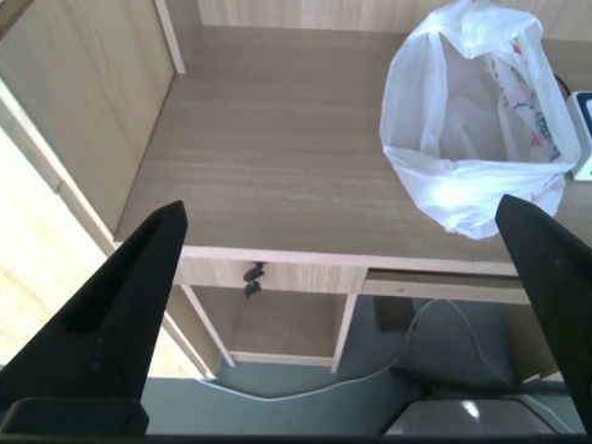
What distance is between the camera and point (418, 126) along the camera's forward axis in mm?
546

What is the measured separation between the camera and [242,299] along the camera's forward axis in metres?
1.08

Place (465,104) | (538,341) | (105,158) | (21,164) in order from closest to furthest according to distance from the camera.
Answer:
(21,164)
(105,158)
(465,104)
(538,341)

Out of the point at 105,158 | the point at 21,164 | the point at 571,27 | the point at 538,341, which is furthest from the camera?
the point at 538,341

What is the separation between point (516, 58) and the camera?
547mm

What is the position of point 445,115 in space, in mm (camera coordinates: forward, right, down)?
(583, 213, -151)

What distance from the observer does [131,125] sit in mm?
527

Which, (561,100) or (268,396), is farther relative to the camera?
(268,396)

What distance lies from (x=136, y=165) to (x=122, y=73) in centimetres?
11.6

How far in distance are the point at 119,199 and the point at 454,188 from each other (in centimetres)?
39.5

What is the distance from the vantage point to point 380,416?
1.01m

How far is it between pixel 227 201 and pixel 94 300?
439 mm

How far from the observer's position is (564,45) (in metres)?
0.72

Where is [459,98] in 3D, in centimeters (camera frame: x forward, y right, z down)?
(60.1, 23.9, -18.1)

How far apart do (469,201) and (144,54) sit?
455mm

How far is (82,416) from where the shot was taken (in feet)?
0.23

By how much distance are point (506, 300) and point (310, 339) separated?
1.719 ft

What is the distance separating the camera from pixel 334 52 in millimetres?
708

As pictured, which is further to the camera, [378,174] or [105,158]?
[378,174]

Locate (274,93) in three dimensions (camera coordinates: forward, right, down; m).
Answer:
(0.647, -0.034, -0.201)

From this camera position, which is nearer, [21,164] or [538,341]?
[21,164]

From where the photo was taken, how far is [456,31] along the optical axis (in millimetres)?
578
